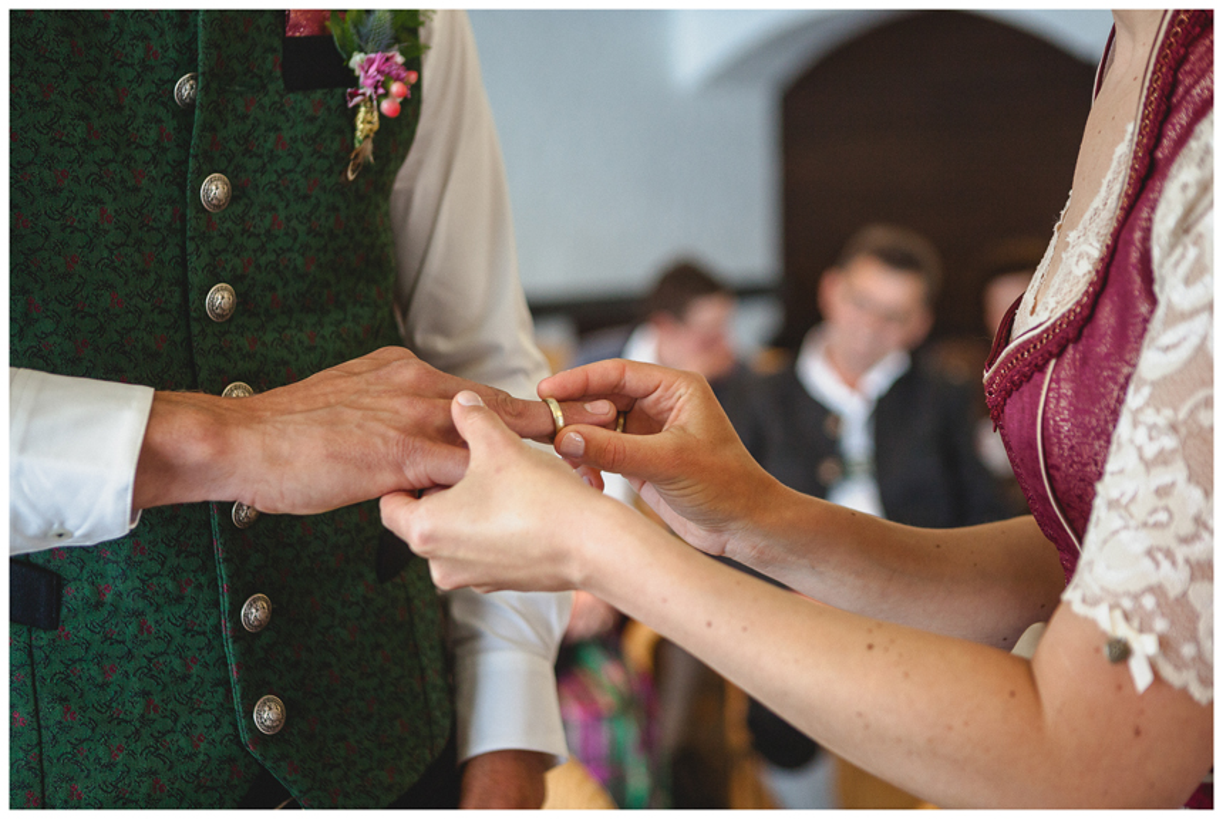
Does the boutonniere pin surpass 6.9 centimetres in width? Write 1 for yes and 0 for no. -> 0
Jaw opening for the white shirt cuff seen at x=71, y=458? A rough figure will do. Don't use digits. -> Seven centimetres
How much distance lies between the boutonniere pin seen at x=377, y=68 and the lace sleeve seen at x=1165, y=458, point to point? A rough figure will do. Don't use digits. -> Forty-four centimetres
